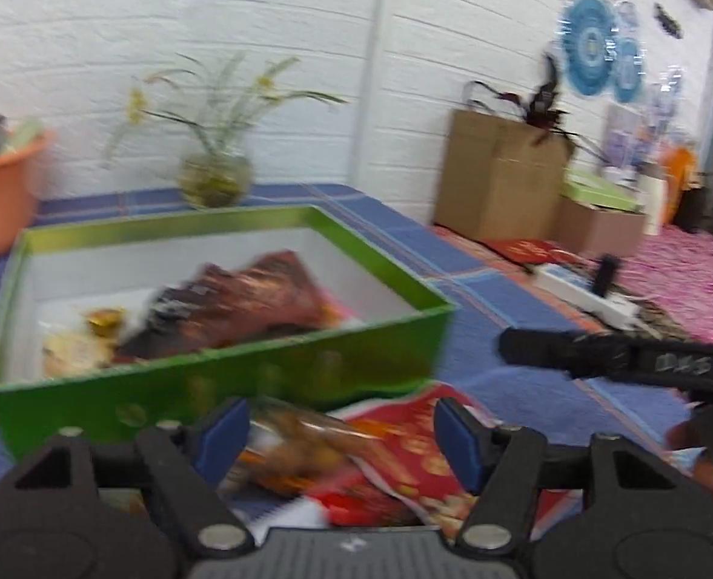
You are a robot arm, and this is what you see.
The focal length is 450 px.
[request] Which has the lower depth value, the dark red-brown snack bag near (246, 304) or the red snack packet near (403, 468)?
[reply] red snack packet
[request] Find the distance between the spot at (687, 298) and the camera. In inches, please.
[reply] 33.8
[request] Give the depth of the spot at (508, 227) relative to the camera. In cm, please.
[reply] 90.7
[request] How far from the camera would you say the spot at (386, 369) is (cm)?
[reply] 28.5
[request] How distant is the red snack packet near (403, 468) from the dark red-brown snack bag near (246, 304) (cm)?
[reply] 15.7
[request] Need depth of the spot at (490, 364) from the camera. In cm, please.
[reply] 36.5
